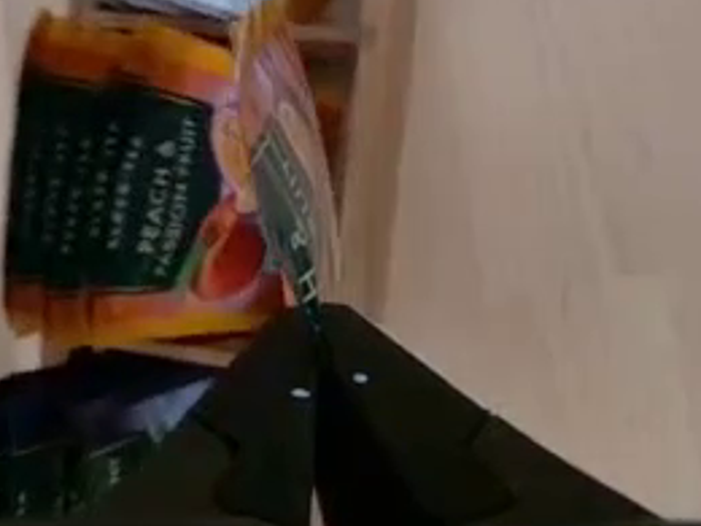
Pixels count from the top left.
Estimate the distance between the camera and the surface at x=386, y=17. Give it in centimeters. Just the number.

19.0

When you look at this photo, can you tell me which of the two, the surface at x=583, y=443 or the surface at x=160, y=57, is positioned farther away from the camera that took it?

surface at x=583, y=443

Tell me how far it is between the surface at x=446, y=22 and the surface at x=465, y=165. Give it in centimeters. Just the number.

3.9

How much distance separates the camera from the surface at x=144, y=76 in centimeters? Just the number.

17.0

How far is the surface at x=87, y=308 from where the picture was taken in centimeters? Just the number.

17.6

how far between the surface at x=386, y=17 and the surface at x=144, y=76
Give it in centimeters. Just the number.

5.5

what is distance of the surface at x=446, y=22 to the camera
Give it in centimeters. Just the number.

23.5

